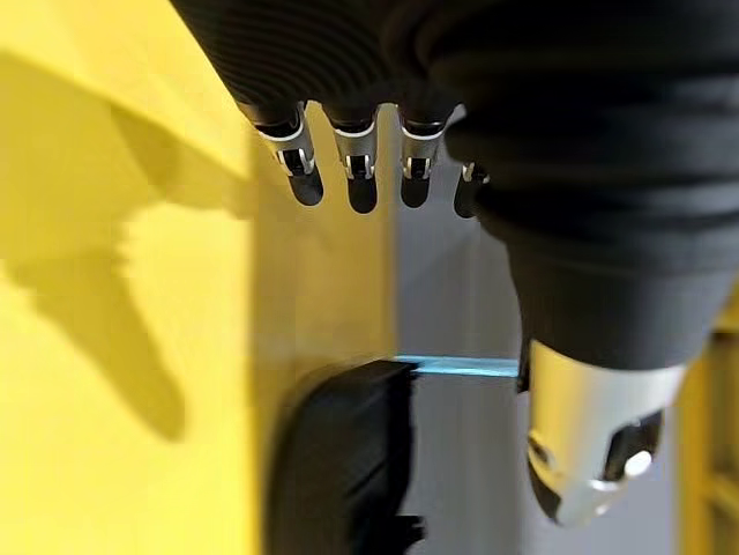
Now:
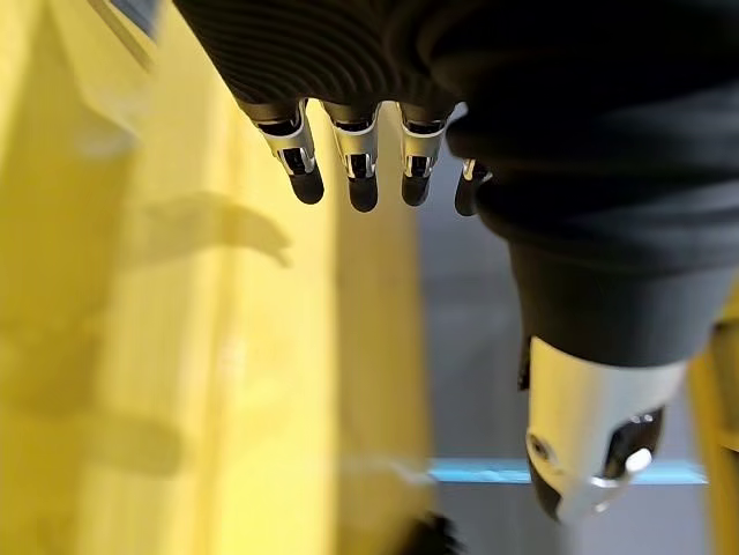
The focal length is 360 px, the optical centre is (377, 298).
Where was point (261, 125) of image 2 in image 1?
on the gripper
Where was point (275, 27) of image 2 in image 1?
on the gripper
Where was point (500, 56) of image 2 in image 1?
on the gripper
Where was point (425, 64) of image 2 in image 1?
on the gripper
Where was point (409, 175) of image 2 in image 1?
on the gripper
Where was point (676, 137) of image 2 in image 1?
on the gripper
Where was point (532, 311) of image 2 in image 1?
on the gripper
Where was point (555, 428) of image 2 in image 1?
on the gripper
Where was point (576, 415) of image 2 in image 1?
on the gripper
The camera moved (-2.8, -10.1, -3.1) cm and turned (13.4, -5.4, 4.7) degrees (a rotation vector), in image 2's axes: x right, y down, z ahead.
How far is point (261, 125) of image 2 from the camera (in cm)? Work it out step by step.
Same point in image 1: it moves with the camera, so can't triangulate
Depth by eye ≈ 12.0 cm
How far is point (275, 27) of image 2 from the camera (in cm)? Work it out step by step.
Same point in image 1: it moves with the camera, so can't triangulate
Depth by eye ≈ 6.9 cm
